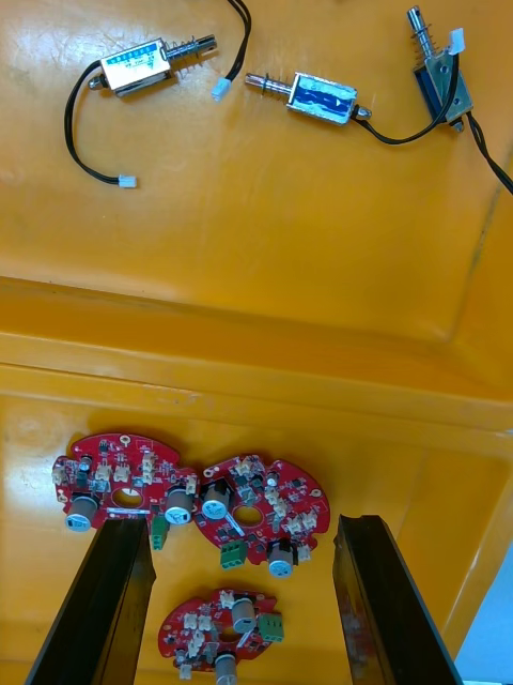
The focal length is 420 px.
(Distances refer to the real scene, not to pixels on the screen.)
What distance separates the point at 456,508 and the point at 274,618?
156 mm

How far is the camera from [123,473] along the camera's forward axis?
0.25 metres

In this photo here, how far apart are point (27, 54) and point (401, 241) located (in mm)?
208

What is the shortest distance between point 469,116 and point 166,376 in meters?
0.19

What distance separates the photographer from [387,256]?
0.23 m

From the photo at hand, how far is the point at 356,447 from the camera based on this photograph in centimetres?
26.1

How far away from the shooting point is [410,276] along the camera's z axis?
0.23 metres

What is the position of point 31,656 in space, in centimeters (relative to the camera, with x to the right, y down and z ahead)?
(-16.5, 24.9, 31.9)

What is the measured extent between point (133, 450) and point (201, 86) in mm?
199

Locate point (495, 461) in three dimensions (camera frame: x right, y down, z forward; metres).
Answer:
(0.125, 0.065, 0.209)

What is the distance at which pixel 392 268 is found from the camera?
0.23 metres

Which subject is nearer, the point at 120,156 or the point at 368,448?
the point at 120,156

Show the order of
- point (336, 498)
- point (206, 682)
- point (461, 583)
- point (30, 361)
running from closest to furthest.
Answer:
point (30, 361) < point (461, 583) < point (336, 498) < point (206, 682)

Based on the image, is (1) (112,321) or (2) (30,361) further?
(1) (112,321)

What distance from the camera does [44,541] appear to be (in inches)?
11.19

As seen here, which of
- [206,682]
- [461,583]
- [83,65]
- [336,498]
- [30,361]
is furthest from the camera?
[206,682]

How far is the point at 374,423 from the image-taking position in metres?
0.19

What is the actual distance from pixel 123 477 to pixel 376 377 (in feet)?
0.53

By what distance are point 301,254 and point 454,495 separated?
16.1 cm

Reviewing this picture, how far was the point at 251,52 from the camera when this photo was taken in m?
0.20

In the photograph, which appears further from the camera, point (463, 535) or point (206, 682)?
point (206, 682)

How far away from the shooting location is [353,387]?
0.18 metres

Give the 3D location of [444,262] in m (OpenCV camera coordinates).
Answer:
(0.110, -0.039, 0.232)
